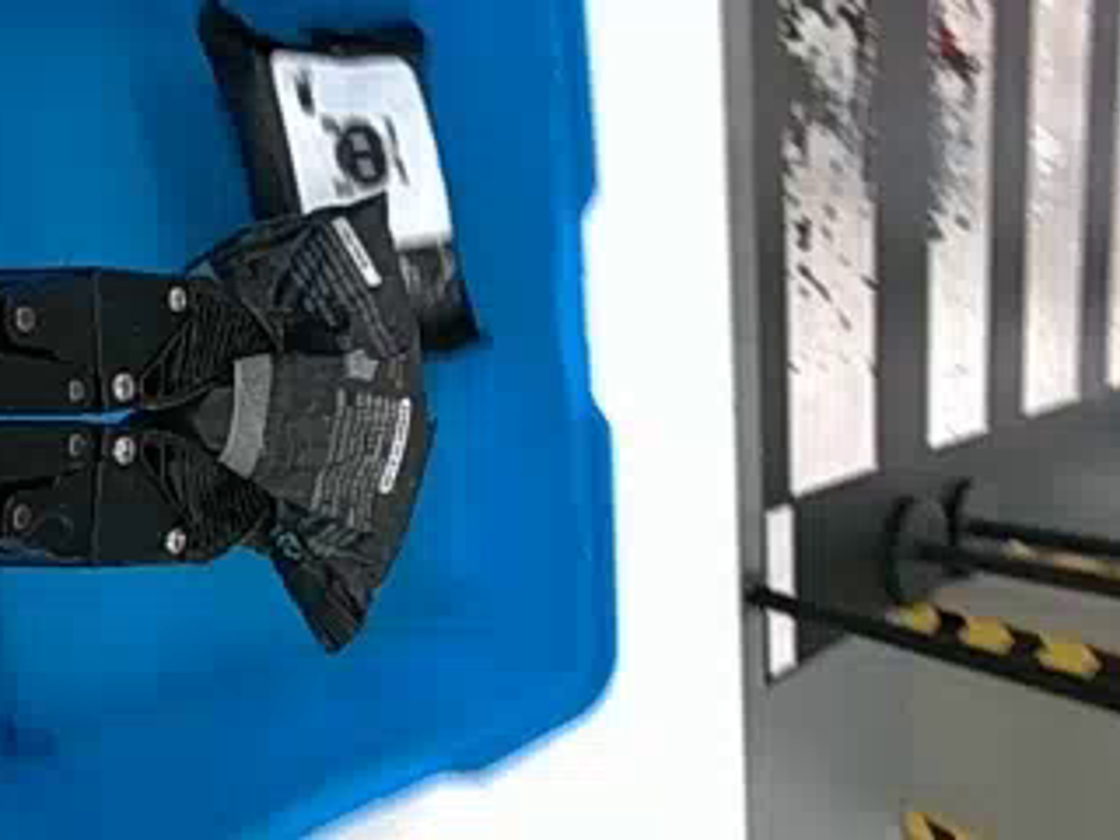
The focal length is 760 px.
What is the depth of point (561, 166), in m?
0.281
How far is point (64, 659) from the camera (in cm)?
25.1
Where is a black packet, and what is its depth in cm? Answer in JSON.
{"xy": [323, 99], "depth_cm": 25.1}
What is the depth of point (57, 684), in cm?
25.0
